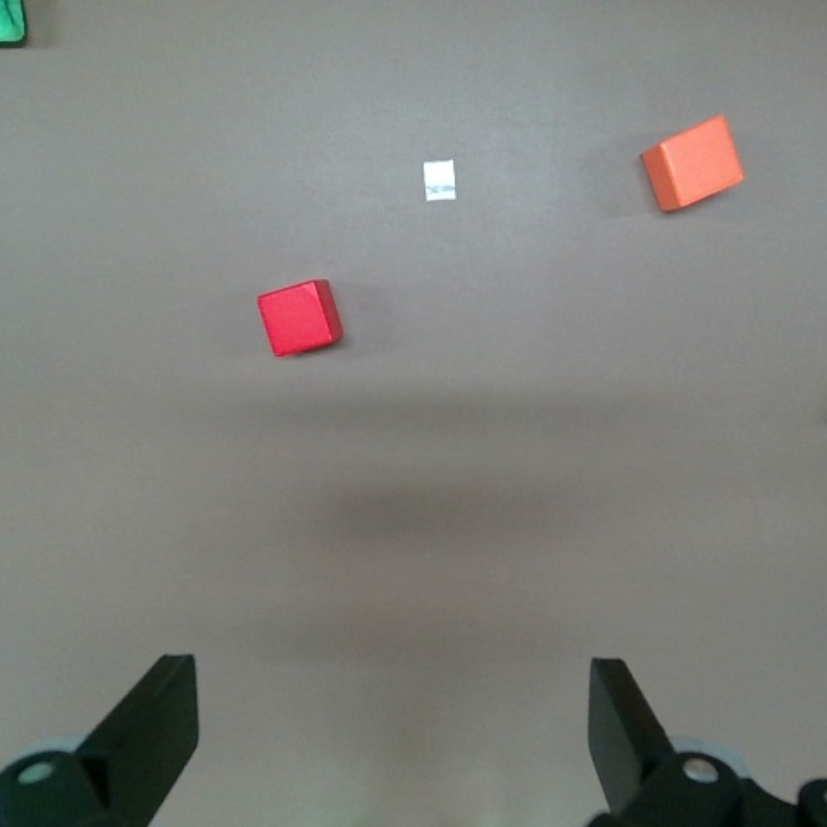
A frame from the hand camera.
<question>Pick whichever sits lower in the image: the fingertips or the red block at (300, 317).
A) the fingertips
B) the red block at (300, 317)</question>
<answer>A)</answer>
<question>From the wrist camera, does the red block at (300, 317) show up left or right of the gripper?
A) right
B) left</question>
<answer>B)</answer>
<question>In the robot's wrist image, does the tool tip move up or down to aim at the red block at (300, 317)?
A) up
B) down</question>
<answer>A)</answer>
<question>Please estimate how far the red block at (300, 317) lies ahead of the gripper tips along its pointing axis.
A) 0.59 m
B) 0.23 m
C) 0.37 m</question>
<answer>C)</answer>
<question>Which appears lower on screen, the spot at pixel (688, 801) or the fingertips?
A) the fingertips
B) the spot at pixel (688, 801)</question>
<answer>B)</answer>
